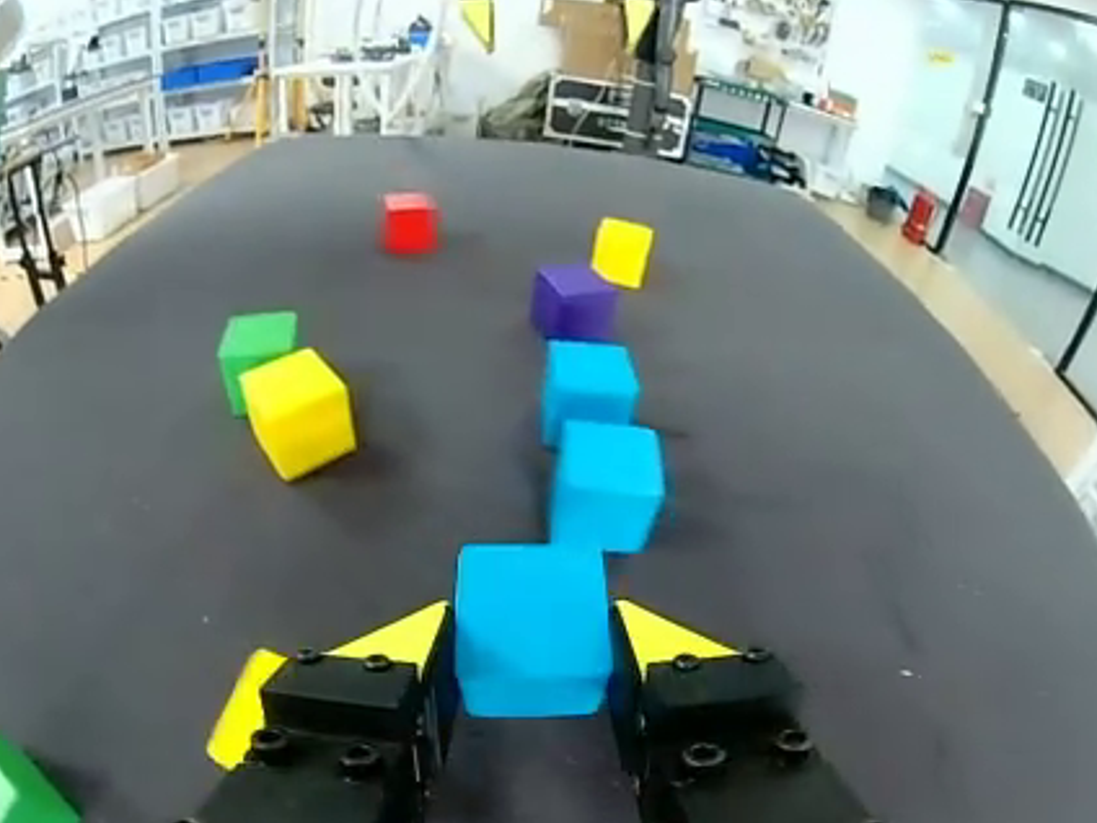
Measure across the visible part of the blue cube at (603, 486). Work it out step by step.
Physical size ≈ 3.2 cm
Endpoints: (554, 481), (662, 493)
Apparent size = sqrt((662 - 554)^2 + (493 - 481)^2) = 109 px
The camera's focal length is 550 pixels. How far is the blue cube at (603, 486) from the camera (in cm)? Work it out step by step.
Distance from the camera = focal length * physical size / apparent size = 550 * 3.2 / 109 = 16.1 cm
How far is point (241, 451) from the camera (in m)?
0.184
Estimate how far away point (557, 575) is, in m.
0.109
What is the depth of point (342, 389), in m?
0.176
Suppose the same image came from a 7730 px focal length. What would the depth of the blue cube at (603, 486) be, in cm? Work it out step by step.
Distance from the camera = focal length * physical size / apparent size = 7730 * 3.2 / 109 = 226.9 cm
